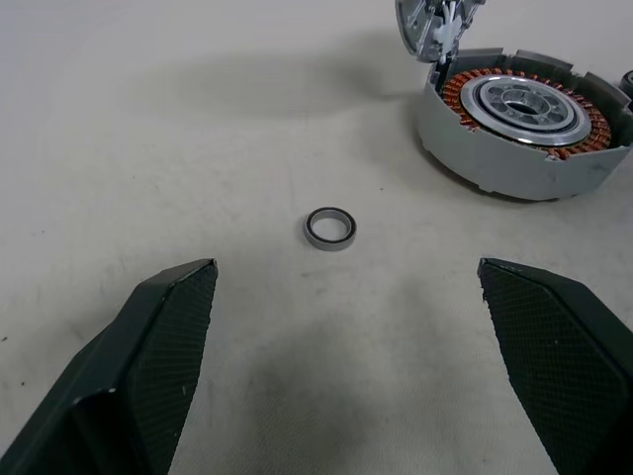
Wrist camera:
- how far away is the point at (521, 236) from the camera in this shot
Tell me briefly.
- Estimated at 15.7 cm.
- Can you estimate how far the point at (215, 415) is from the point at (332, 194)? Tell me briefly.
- roughly 9.5 cm
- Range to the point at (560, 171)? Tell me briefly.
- Its depth is about 15.3 cm.
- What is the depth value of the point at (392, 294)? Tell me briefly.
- Depth: 13.5 cm.
